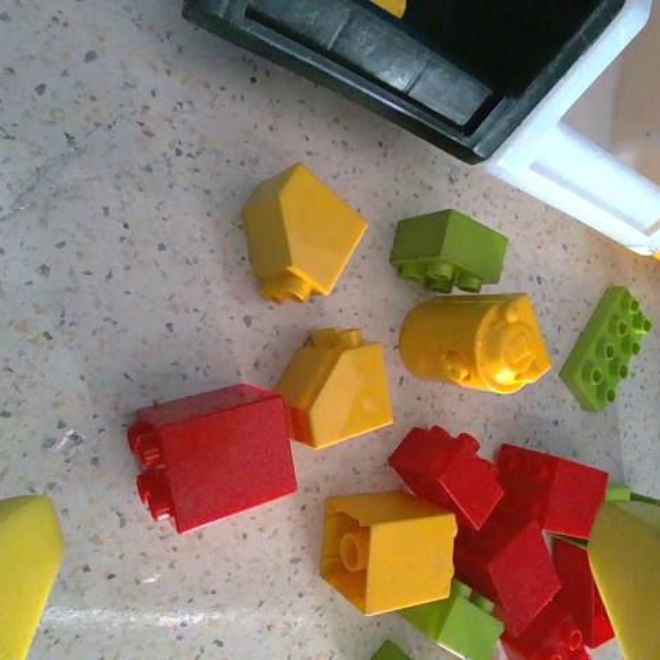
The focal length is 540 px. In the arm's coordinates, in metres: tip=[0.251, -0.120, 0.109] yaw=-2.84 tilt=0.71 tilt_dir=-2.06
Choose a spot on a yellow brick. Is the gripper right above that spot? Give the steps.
Yellow brick: pixel (388, 542)
Spot straight below the gripper: (199, 450)
Offset right in the image ~ 0.067 m
Offset up in the image ~ -0.040 m
Image right, in the arm's axes = (cos(yaw), sin(yaw)) = (cos(-2.84), sin(-2.84)) = (-0.955, -0.297)
Image up, in the arm's axes = (-sin(yaw), cos(yaw)) = (0.297, -0.955)
Move = offset right * image right + offset up * image up = 0.067 * (-0.955, -0.297) + (-0.040) * (0.297, -0.955) = (-0.076, 0.018) m
Goal = tip + move = (0.251, -0.120) + (-0.076, 0.018) = (0.175, -0.102) m
Distance to move = sqrt((-0.076)**2 + 0.018**2) = 0.078 m
Lined up (within 0.02 m)? 0.078 >= 0.02, so no
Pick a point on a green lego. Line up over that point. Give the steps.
Green lego: pixel (446, 250)
Spot straight below the gripper: (199, 450)
Offset right in the image ~ 0.091 m
Offset up in the image ~ 0.063 m
Image right, in the arm's axes = (cos(yaw), sin(yaw)) = (cos(-2.84), sin(-2.84)) = (-0.955, -0.297)
Image up, in the arm's axes = (-sin(yaw), cos(yaw)) = (0.297, -0.955)
Move = offset right * image right + offset up * image up = 0.091 * (-0.955, -0.297) + 0.063 * (0.297, -0.955) = (-0.068, -0.087) m
Goal = tip + move = (0.251, -0.120) + (-0.068, -0.087) = (0.183, -0.207) m
Distance to move = sqrt((-0.068)**2 + (-0.087)**2) = 0.110 m
Lined up before the move (within 0.02 m)? 0.110 >= 0.02, so no
